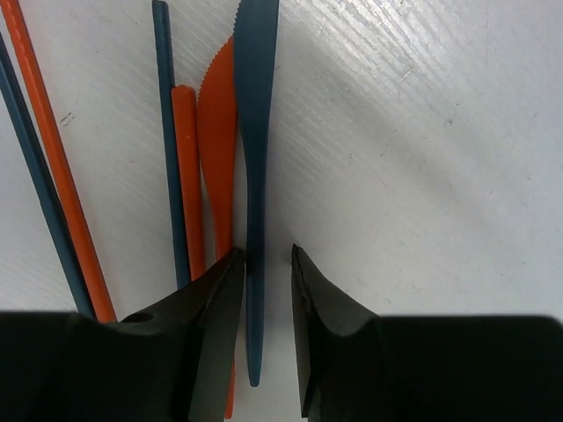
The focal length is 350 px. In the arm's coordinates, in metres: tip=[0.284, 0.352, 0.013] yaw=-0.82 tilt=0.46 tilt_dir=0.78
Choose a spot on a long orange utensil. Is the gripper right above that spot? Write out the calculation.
Long orange utensil: pixel (215, 103)
Spot straight below the gripper: (267, 254)
Gap right in the image: about -0.018 m
Gap up in the image: about 0.063 m
Image right, in the arm's axes = (cos(yaw), sin(yaw)) = (cos(-0.82), sin(-0.82)) = (0.682, -0.731)
Image up, in the arm's axes = (-sin(yaw), cos(yaw)) = (0.731, 0.682)
Move = gap right * image right + gap up * image up = -0.018 * (0.682, -0.731) + 0.063 * (0.731, 0.682) = (0.034, 0.056) m
Goal = tip + move = (0.284, 0.352) + (0.034, 0.056) = (0.318, 0.408) m
Length of the move = sqrt(0.034^2 + 0.056^2) = 0.066 m
Lined up (within 0.02 m)? 0.066 >= 0.02, so no
